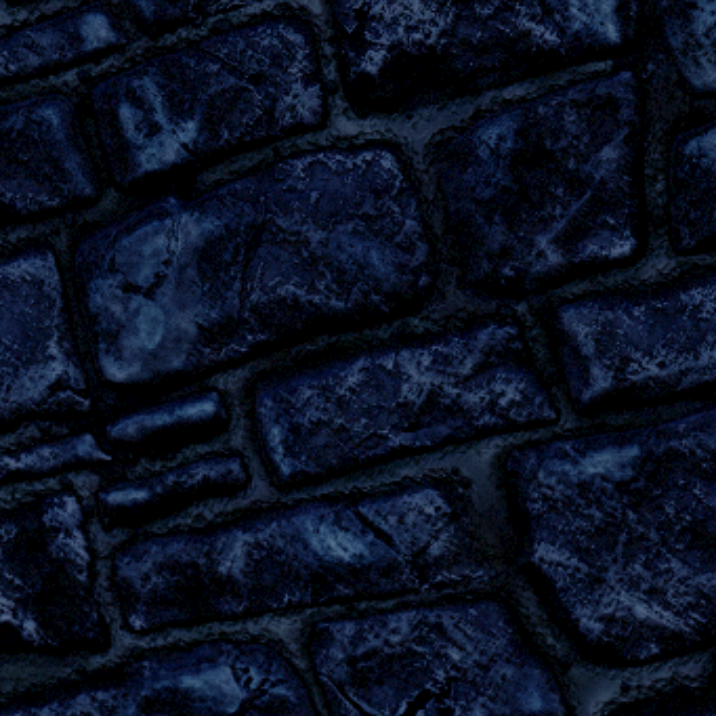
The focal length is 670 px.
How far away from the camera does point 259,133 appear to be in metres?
2.01

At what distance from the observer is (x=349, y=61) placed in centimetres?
198

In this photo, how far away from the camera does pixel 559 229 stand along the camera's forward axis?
85.5 inches

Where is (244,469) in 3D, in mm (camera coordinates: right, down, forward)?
(-392, 362, 2285)

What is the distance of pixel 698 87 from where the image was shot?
210cm

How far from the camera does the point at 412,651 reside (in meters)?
2.50

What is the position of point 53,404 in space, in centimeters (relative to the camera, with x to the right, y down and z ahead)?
(-103, 15, 217)

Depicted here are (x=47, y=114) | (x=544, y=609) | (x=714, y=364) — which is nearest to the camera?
(x=47, y=114)

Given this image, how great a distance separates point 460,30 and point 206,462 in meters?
1.59

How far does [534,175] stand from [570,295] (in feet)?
1.29

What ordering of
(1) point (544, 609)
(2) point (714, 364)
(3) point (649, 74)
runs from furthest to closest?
(1) point (544, 609) → (2) point (714, 364) → (3) point (649, 74)

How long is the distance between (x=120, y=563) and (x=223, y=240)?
1181 millimetres

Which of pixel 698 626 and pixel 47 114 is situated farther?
pixel 698 626

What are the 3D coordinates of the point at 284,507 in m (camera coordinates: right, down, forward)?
(-0.26, 0.49, 2.33)

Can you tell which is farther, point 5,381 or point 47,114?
point 5,381

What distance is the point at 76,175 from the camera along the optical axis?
1.98 m

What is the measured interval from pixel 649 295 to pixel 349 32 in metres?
1.24

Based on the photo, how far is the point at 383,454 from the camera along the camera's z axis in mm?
2314

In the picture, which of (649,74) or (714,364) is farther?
(714,364)

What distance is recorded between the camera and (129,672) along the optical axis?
244 cm

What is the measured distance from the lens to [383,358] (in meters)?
2.23

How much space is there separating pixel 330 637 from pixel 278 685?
263 millimetres

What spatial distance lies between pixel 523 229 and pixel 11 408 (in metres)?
1.77
